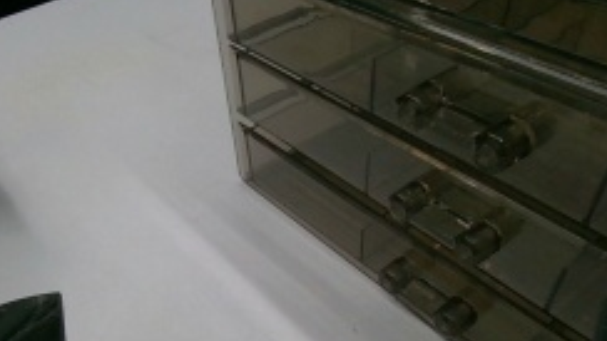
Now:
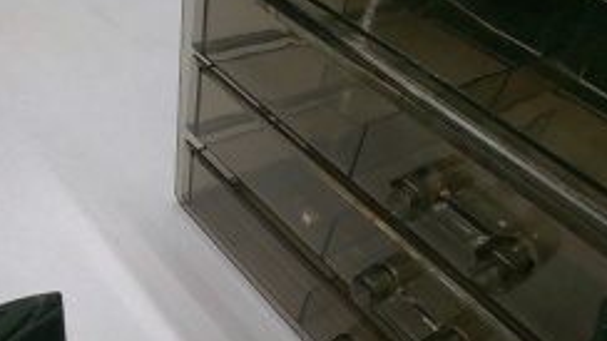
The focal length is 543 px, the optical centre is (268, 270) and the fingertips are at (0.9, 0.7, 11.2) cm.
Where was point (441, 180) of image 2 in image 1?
[442, 89]
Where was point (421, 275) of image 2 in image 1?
[451, 185]
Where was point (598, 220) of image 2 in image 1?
[589, 90]
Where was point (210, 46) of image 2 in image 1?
[242, 34]
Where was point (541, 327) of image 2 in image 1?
[550, 196]
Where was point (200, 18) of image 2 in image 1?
[228, 11]
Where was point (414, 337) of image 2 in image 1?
[447, 235]
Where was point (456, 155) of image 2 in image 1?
[450, 64]
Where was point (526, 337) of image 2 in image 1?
[539, 208]
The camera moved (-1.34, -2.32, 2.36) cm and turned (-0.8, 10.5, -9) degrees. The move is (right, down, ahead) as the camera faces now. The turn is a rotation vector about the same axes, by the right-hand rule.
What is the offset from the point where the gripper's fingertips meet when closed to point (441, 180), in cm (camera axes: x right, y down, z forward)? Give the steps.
Match in image 1: (442, 89)
Lens distortion: small
Corrected for the turn = (442, 89) rotated by (0.8, -10.5, 9) degrees = (363, 110)
Parallax in x = 363 − 441 = -78 px
Pixels from centre = 363 − 268 = 95 px
Depth = (focal length × move right − pixels from centre × move ahead) ÷ parallax = (543 × (-1.34) − 95 × 2.36) ÷ (-78) = (-727.62 − 224.2) ÷ (-78) = -951.82 ÷ (-78) = 12.2 cm
Right of the camera = (x − centre x) × depth ÷ focal length = (441 − 268) × 12.2 ÷ 543 = 3.9 cm
Down from the camera = (y − centre y) × depth ÷ focal length = (180 − 270) × 12.2 ÷ 543 = -2.0 cm
From the fingertips = (right, down, depth) − fingertips = (3.9, -2.0, 12.2) − (0.9, 0.7, 11.2) = (3.0, -2.7, 1.0) cm
Would the fingertips close on that exact spot? no
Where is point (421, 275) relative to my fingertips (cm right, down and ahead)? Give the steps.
Match in image 1: (451, 185)
Lens distortion: small
Corrected for the turn = (451, 185) rotated by (0.8, -10.5, 9) degrees = (357, 202)
Parallax in y = 202 − 275 = -73 px
Pixels from centre = 202 − 270 = -68 px
Depth = (focal length × move down − pixels from centre × move ahead) ÷ parallax = (543 × (-2.32) − (-68) × 2.36) ÷ (-73) = (-1259.76 − (-160.48)) ÷ (-73) = -1099.28 ÷ (-73) = 15.1 cm
Right of the camera = (x − centre x) × depth ÷ focal length = (421 − 268) × 15.1 ÷ 543 = 4.3 cm
Down from the camera = (y − centre y) × depth ÷ focal length = (275 − 270) × 15.1 ÷ 543 = 0.1 cm
From the fingertips = (right, down, depth) − fingertips = (4.3, 0.1, 15.1) − (0.9, 0.7, 11.2) = (3.4, -0.6, 3.9) cm
Would the fingertips close on that exact spot? no
